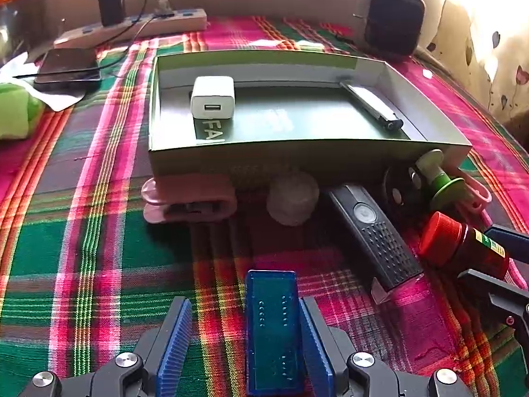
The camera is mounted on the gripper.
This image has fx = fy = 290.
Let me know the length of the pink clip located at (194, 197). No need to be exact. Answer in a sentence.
My estimate is 45 millimeters.
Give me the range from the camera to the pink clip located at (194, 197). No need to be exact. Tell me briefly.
138 millimeters.
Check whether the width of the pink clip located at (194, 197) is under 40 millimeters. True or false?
True
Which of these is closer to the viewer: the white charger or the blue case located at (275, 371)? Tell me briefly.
Going with the blue case.
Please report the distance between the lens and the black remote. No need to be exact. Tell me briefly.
126 millimeters.
